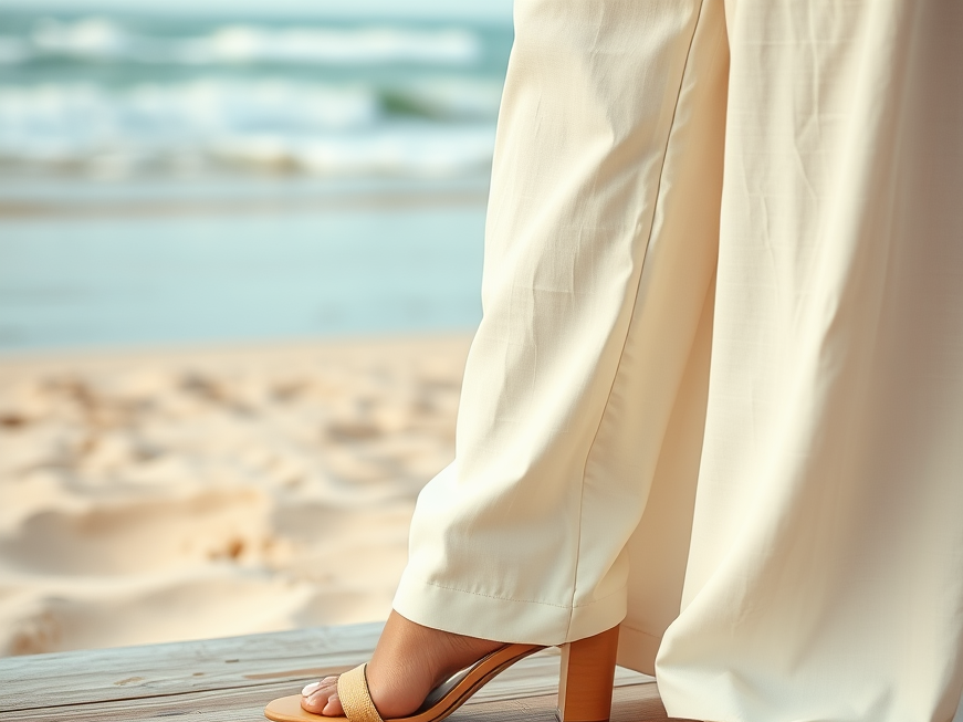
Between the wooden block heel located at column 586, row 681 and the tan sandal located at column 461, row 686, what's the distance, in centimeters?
8.4 cm

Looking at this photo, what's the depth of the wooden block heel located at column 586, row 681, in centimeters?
117.6 cm

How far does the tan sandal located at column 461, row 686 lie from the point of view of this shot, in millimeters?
1161 mm

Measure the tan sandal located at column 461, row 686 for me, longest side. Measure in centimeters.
22.6 cm

